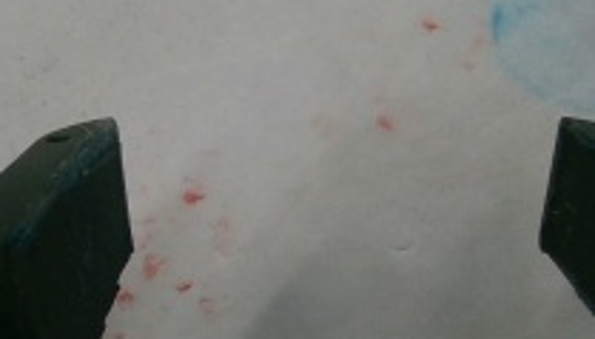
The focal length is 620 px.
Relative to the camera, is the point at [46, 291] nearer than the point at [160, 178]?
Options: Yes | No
Yes
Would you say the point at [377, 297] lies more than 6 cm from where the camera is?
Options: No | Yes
Yes
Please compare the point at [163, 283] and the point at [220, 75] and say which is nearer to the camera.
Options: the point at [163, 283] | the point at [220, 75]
the point at [163, 283]
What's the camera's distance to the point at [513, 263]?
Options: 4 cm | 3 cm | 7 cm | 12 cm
12 cm
